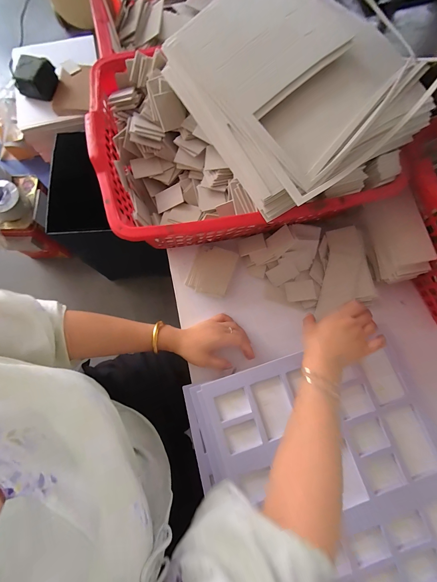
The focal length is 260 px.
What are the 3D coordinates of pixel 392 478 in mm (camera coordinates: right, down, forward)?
(271, 292, 437)

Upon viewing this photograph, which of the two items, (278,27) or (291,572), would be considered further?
(278,27)

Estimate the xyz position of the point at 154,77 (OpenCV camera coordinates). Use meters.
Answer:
(-0.106, -0.352, 0.406)

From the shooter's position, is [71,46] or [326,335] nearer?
[326,335]

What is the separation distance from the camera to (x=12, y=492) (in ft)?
0.540

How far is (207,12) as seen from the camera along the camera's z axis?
319 mm

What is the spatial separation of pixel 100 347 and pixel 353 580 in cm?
50.8

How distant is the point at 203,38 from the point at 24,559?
0.533 m

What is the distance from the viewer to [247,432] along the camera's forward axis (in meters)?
0.438

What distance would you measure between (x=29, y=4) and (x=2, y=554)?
8.931 ft

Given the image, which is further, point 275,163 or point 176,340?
point 176,340

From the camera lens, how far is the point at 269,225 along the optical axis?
18.93 inches

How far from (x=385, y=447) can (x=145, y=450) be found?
0.382 m

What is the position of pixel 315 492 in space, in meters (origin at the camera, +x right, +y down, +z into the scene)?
(0.094, 0.198, 0.271)

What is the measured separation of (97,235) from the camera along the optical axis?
106.8 cm

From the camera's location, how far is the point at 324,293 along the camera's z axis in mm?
520

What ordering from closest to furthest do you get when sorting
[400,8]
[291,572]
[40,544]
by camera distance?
[40,544], [291,572], [400,8]

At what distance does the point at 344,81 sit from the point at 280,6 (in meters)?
0.123

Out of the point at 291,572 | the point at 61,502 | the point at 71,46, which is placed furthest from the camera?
the point at 71,46

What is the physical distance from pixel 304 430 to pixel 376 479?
0.757 ft

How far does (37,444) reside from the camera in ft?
0.658

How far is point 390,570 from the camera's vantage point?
0.406m

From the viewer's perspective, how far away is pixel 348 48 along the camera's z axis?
0.323m
